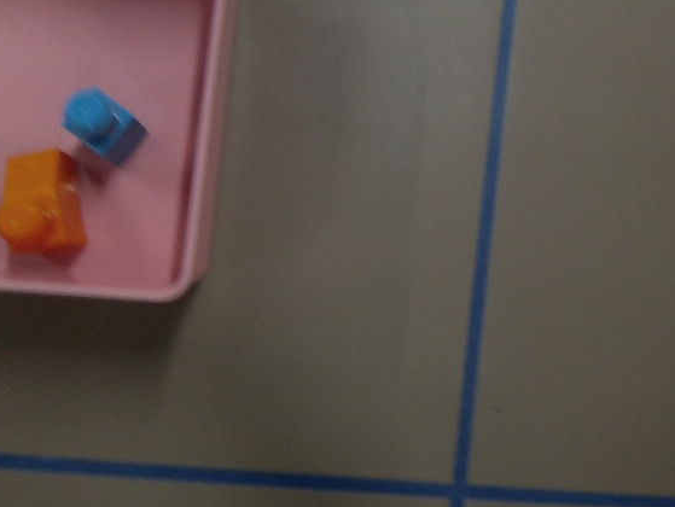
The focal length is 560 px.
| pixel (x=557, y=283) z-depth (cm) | 40 |
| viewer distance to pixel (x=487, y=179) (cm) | 39 |
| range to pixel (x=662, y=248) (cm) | 40 |
